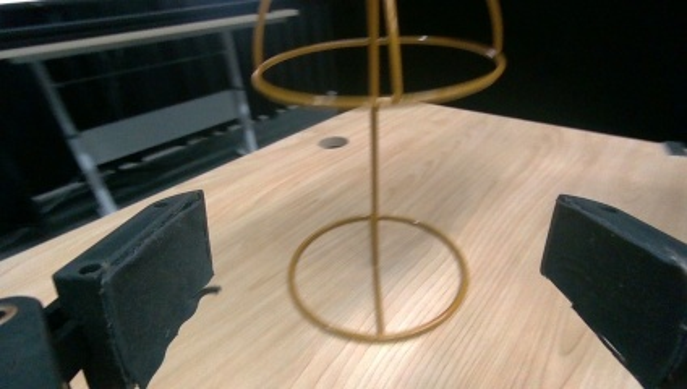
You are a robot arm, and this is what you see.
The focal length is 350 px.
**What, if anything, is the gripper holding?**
Nothing; the gripper is empty.

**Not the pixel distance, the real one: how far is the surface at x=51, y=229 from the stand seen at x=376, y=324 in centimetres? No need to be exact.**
181

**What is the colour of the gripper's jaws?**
Black.

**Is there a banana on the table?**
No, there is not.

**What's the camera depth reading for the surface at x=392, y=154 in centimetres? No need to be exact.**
53

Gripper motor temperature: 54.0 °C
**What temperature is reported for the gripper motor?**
54.0 °C

